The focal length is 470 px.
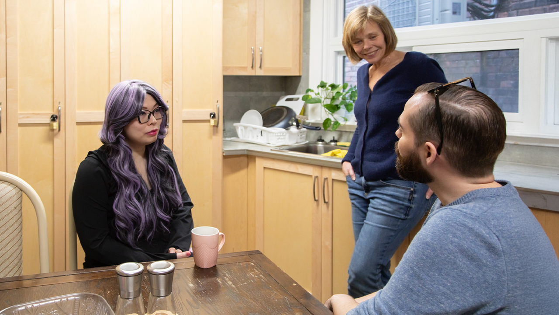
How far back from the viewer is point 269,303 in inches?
40.2

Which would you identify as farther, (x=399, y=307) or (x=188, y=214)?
(x=188, y=214)

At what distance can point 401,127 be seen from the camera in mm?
1029

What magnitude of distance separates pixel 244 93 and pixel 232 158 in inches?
27.7

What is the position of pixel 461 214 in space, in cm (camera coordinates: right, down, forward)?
(31, 10, 81)

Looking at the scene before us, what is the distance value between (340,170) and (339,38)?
3.97 ft

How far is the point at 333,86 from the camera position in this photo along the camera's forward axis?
121 inches

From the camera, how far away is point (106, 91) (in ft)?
8.09

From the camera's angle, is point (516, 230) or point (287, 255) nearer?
point (516, 230)

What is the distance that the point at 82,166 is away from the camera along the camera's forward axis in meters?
1.58

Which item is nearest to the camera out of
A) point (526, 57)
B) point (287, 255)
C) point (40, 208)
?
point (40, 208)

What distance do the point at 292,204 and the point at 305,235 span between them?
0.62ft

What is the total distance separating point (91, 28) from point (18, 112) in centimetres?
55

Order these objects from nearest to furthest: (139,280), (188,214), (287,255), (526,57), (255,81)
(139,280), (188,214), (526,57), (287,255), (255,81)

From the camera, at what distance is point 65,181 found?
94.6 inches

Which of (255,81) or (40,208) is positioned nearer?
(40,208)

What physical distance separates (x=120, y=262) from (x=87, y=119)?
1.14 metres

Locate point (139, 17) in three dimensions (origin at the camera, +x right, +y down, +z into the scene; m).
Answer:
(-0.74, -0.75, 2.52)

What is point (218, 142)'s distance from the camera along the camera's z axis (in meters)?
2.81

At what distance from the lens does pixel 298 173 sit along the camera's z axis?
261 centimetres

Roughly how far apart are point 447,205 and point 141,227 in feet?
3.48

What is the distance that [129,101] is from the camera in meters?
1.63

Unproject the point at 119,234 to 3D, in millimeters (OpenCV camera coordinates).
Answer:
(-537, 257, 1590)
